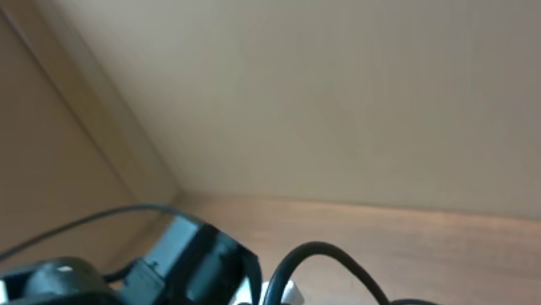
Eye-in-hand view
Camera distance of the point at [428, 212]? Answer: 64.5 centimeters
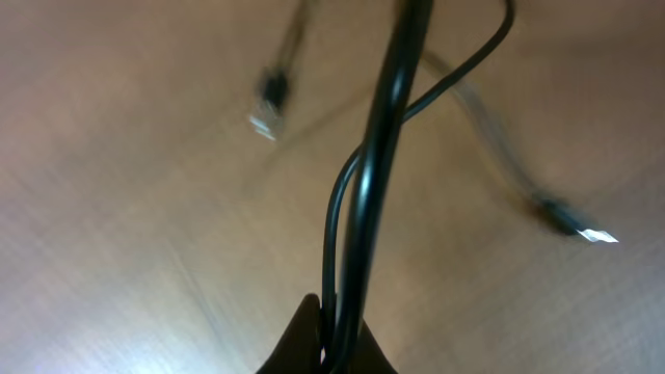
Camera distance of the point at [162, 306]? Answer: 15.8 centimeters
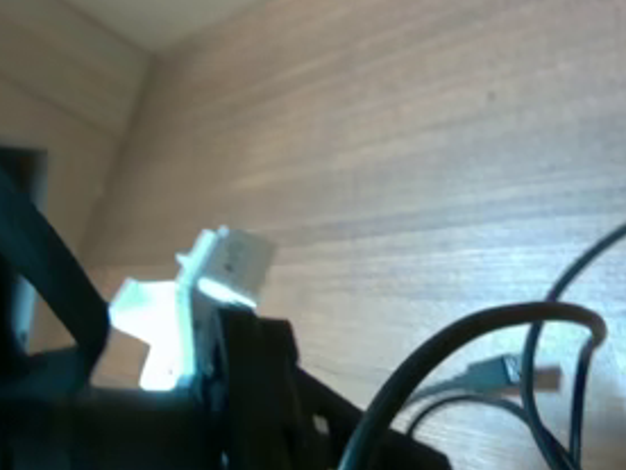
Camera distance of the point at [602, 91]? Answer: 36.3 centimeters
